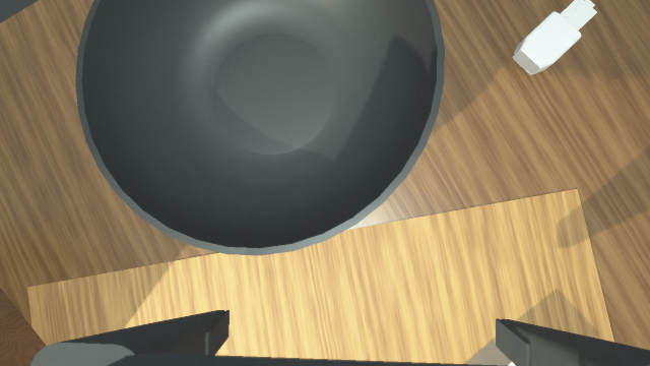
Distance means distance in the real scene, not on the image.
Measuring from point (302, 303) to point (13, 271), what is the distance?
16.2 cm

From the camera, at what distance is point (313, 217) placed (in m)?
0.16

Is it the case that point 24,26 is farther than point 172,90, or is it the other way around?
point 24,26

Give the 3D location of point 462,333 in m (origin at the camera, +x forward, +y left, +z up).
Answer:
(0.178, -0.067, -0.074)

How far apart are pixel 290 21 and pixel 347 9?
0.03 m

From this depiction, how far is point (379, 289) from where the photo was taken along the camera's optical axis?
183 mm

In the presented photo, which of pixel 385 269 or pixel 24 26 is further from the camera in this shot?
pixel 24 26

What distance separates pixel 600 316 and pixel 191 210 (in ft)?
0.65

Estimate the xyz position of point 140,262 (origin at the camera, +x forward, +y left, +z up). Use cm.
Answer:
(19.6, 9.9, -4.3)

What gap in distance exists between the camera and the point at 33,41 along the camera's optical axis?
0.21 metres

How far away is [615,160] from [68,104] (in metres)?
0.29

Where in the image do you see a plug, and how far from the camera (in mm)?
[553,37], 172 mm

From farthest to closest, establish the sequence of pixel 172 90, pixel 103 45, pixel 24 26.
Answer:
pixel 24 26 > pixel 172 90 > pixel 103 45

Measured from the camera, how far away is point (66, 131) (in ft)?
0.67

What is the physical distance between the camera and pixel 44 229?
0.20m

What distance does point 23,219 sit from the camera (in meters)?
0.20

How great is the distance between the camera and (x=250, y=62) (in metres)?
0.19

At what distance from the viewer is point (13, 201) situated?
20.5 centimetres

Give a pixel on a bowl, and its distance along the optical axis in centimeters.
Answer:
[258,112], 19.1 centimeters
